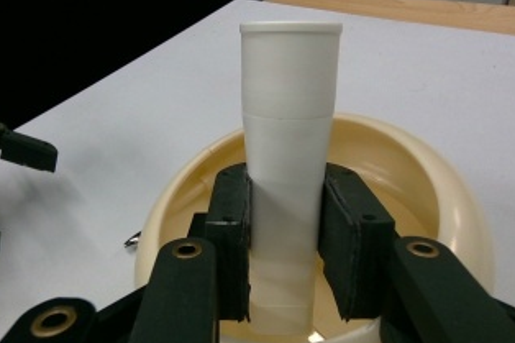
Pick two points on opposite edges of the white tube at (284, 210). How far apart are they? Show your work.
Actual size ≈ 7.7 cm
Endpoints: (281, 333), (291, 23)
Apparent size = √((291 - 281)² + (333 - 23)²) = 310 px
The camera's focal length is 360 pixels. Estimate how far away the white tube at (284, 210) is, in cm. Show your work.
Depth = focal length · actual size / apparent size = 360 · 7.7 / 310 = 8.9 cm
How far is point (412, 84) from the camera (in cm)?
28.5
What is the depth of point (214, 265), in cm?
6.6
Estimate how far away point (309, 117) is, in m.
0.083
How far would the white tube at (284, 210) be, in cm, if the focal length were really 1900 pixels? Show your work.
Depth = focal length · actual size / apparent size = 1900 · 7.7 / 310 = 47.2 cm
